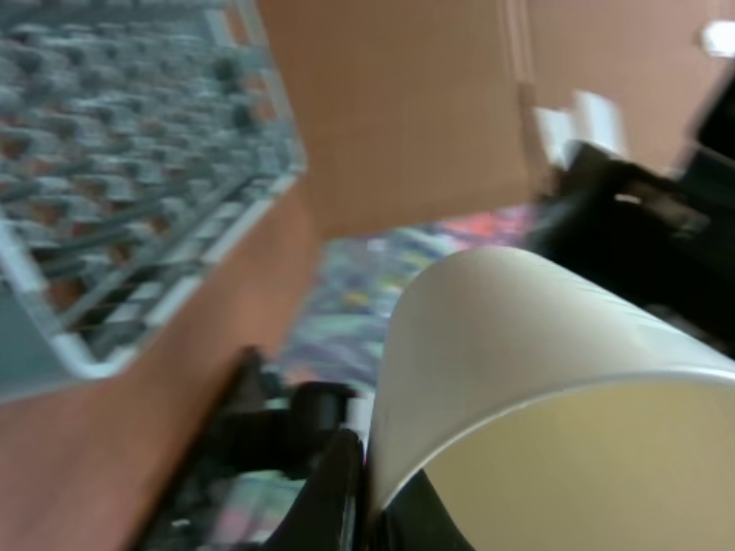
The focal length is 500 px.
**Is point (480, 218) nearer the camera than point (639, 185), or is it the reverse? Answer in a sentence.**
When point (480, 218) and point (639, 185) are compared by distance to the camera, the closer is point (639, 185).

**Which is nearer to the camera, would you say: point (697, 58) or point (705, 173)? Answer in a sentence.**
Weighing point (697, 58) against point (705, 173) for camera distance, the nearer is point (705, 173).

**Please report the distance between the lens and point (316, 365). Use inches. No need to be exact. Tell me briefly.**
In camera coordinates, point (316, 365) has a depth of 44 in.

